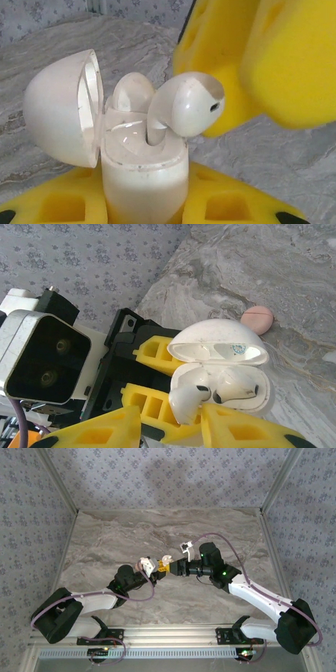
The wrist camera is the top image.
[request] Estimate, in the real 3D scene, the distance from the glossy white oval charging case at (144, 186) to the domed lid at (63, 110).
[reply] That's roughly 23 mm.
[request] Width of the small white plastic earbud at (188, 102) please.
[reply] The small white plastic earbud at (188, 102): about 19 mm.
